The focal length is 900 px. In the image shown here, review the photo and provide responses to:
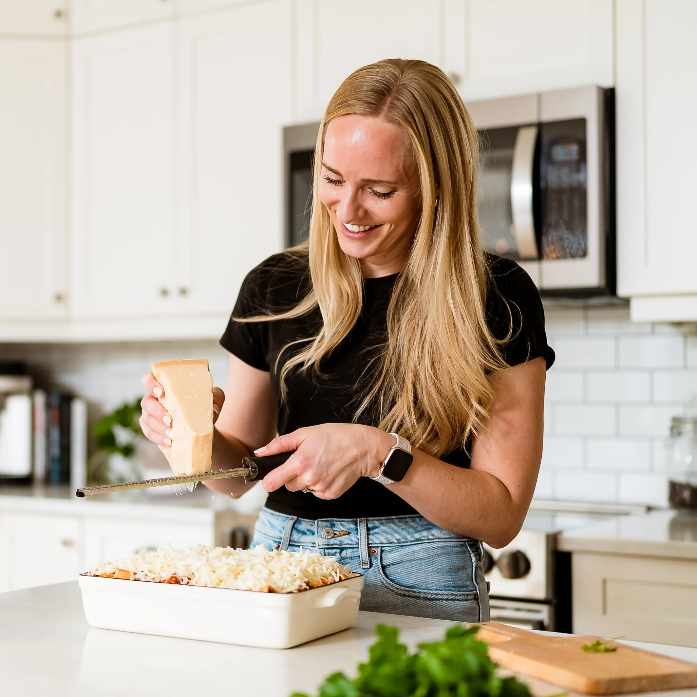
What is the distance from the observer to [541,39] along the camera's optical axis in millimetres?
2209

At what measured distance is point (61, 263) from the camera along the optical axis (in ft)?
9.74

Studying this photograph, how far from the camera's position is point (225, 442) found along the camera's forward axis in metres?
1.40

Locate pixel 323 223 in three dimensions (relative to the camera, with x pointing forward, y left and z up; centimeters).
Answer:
(140, 4, 20)

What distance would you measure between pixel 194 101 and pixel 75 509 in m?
1.28

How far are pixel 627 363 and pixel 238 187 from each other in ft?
4.02

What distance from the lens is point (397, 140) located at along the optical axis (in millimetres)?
1274

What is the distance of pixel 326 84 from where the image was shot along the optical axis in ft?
8.20

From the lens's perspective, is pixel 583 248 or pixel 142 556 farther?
pixel 583 248

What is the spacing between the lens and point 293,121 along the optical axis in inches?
101

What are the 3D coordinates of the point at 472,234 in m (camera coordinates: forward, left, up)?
(1.36, -0.19, 0.17)

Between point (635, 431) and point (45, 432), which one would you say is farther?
point (45, 432)

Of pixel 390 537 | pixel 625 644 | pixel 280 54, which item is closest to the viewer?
pixel 625 644

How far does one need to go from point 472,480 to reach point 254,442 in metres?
0.43

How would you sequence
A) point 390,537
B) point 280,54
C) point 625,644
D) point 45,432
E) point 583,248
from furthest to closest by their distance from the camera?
point 45,432 > point 280,54 > point 583,248 > point 390,537 > point 625,644

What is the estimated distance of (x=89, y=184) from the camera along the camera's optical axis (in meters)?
2.93

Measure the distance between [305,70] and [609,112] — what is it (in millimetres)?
869

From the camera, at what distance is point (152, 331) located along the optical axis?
2.84 metres

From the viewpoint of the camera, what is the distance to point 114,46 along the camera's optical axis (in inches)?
113

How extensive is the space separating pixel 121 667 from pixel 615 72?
1806 millimetres

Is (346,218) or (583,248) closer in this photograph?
(346,218)

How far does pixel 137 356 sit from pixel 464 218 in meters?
2.14

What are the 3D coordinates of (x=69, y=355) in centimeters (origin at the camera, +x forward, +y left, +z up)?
(340, 106, -3)
